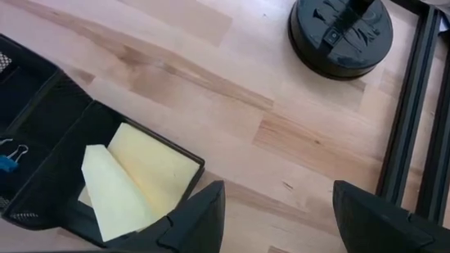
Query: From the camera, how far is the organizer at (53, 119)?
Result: 18.1 cm
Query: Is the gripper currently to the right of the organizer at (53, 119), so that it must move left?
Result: yep
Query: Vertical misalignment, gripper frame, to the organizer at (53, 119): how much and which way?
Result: up: 0.9 cm
